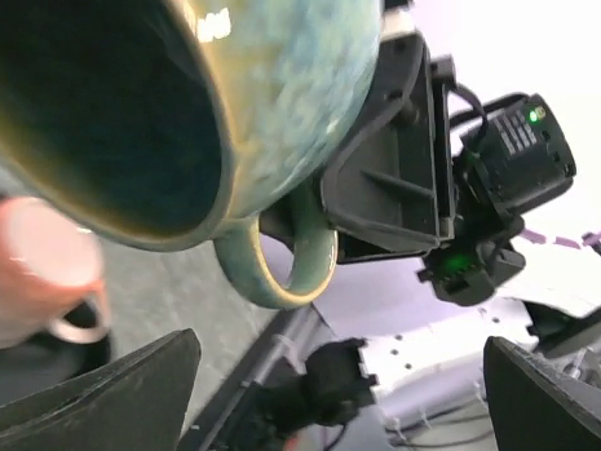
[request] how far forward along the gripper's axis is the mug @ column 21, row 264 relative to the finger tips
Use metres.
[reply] approximately 0.130 metres
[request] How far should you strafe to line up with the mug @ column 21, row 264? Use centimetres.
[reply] left by 21.2 centimetres
